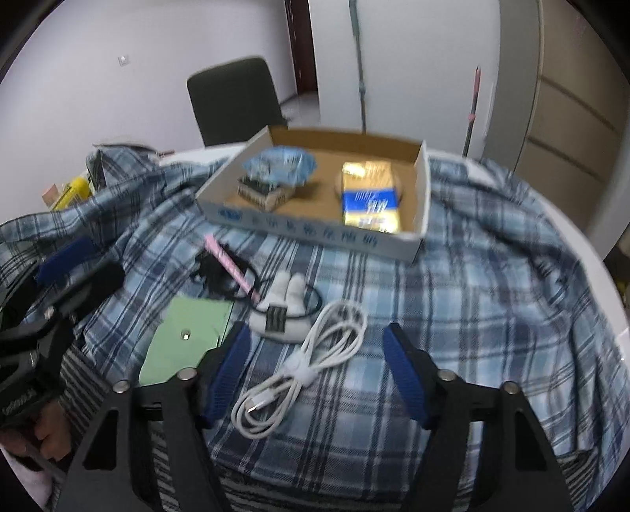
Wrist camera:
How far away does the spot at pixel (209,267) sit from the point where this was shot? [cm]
21.1 centimetres
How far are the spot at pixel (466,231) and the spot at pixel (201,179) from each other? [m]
0.351 metres
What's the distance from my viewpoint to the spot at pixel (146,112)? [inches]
48.6 inches
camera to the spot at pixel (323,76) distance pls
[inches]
40.3 inches
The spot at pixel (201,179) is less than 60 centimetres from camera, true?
yes
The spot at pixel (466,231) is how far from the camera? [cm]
23.2 centimetres
